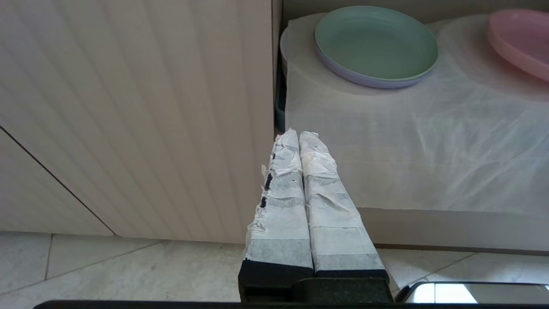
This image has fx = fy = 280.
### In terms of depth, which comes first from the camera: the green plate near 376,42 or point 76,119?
Point 76,119.

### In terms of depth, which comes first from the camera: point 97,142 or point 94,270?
Point 97,142.

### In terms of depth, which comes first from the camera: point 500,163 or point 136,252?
Point 500,163.

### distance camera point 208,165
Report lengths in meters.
0.438 m.

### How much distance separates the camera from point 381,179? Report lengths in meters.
0.445 m.

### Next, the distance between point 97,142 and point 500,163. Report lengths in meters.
0.596 m.

